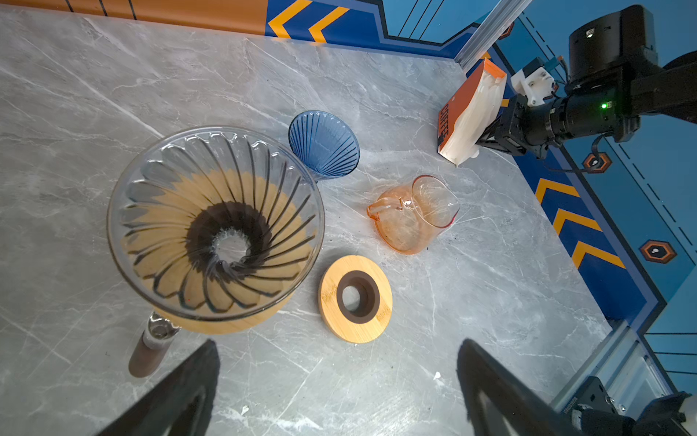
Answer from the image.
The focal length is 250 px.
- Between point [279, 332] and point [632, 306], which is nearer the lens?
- It looks like point [279, 332] is nearer.
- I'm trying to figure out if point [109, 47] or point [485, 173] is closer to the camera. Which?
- It's point [109, 47].
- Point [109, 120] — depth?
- Its depth is about 11.4 inches.
